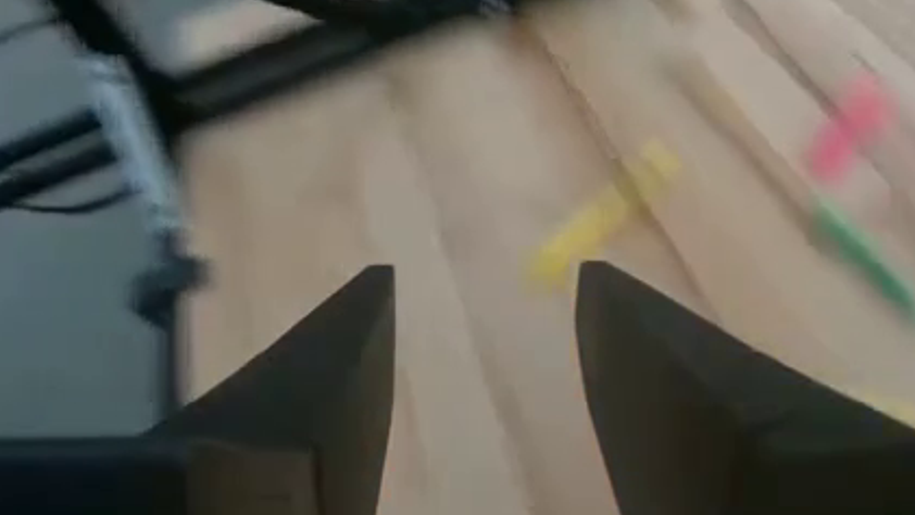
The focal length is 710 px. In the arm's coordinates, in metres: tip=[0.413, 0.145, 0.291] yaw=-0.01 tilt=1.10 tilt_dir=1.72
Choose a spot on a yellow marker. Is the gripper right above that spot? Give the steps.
Yellow marker: at (655, 168)
Going straight down, the gripper lands: below the image
Error right in the image ≈ 0.060 m
Error up in the image ≈ 0.264 m
Image right, in the arm's axes = (cos(yaw), sin(yaw)) = (cos(-0.01), sin(-0.01)) = (1.000, -0.010)
Image up, in the arm's axes = (-sin(yaw), cos(yaw)) = (0.010, 1.000)
Move = error right * image right + error up * image up = 0.060 * (1.000, -0.010) + 0.264 * (0.010, 1.000) = (0.063, 0.263) m
Goal = tip + move = (0.413, 0.145) + (0.063, 0.263) = (0.476, 0.408) m
Distance to move = sqrt(0.063^2 + 0.263^2) = 0.270 m
Lined up (within 0.02 m)? 0.270 >= 0.02, so no
